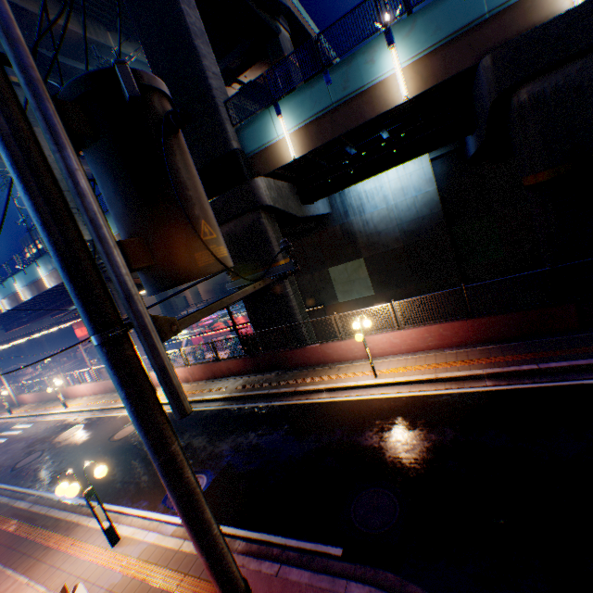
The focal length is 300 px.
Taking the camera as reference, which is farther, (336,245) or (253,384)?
(336,245)

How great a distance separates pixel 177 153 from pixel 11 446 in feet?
86.7

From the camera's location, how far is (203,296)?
74938 millimetres

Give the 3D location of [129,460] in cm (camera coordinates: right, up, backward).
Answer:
(-679, -664, -1204)

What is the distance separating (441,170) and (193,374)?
21.5 metres

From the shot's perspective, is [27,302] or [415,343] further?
[27,302]

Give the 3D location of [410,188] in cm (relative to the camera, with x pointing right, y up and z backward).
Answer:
(769, 732, -2009)

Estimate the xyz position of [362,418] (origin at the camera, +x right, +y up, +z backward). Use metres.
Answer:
(2.10, -3.86, -9.40)

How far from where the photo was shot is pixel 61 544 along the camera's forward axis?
8.35 meters

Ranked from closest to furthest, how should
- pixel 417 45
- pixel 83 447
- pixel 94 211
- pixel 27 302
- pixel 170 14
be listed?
pixel 94 211
pixel 417 45
pixel 170 14
pixel 83 447
pixel 27 302

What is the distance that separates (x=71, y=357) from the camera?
52.1 metres

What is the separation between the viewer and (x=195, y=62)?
13703 millimetres

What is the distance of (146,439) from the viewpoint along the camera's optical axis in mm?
2023

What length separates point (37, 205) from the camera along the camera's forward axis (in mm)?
1763

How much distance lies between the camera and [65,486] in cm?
713

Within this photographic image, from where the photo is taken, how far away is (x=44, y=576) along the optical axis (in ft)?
24.4

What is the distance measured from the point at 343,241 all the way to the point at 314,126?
10844 millimetres

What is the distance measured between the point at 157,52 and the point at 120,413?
19.5 m

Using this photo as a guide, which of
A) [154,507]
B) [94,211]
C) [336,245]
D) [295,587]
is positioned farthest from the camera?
[336,245]

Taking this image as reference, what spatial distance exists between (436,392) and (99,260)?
74.8 ft

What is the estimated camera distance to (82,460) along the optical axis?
13.4 meters

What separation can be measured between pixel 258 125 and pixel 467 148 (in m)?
12.9

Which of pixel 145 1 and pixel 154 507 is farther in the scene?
pixel 145 1
